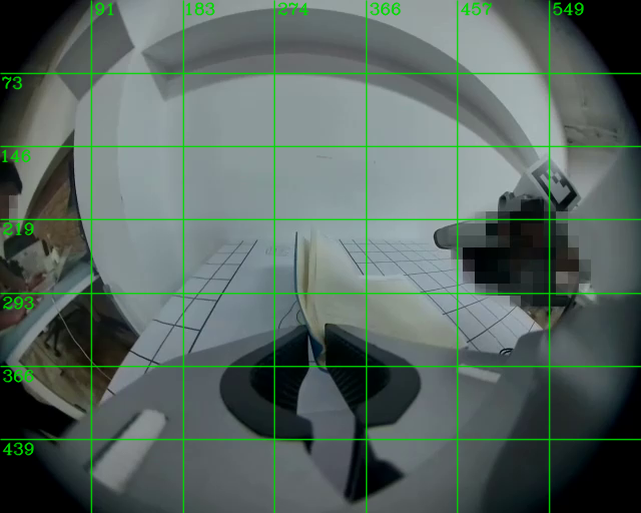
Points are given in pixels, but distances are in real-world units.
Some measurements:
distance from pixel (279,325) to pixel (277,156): 46.4 cm.
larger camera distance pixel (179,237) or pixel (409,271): Pixel (179,237).
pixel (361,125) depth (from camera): 39.7 cm.
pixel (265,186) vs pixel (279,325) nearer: Pixel (279,325).
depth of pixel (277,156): 41.3 cm.
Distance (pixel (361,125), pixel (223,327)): 63.6 cm.
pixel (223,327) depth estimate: 19.4 cm.
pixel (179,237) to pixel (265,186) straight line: 40.5 cm.
